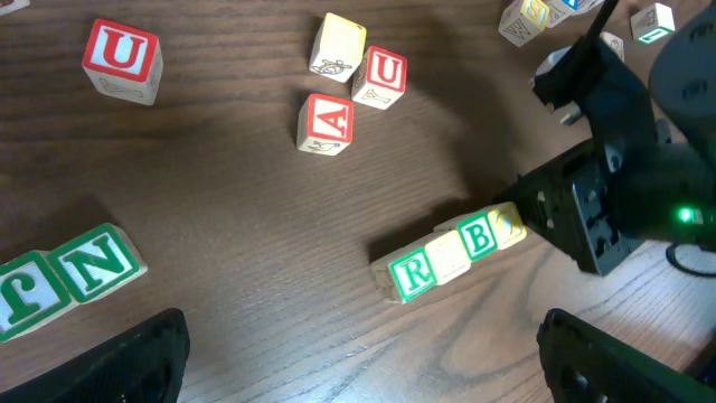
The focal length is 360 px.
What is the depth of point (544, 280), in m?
0.323
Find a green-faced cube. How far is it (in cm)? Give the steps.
Pixel: (97, 262)
Edge pixels: (80, 235), (113, 290)
Span in the image = sqrt((113 - 80)^2 + (290 - 235)^2) = 64 px
Actual span: about 3.1 cm
Depth = focal length * actual span / span in the image = 360 * 3.1 / 64 = 17.4 cm
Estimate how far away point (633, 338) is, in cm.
35.6
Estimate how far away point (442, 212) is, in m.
0.293
